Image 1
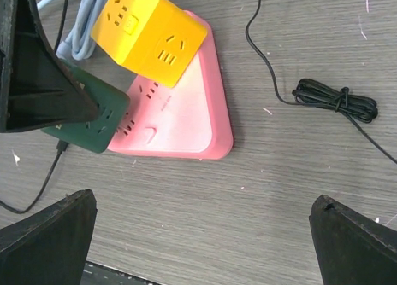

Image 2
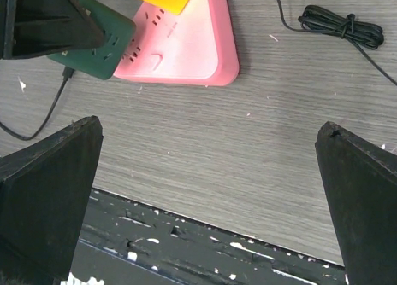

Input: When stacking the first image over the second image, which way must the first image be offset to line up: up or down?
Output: up
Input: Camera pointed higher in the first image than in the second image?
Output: yes
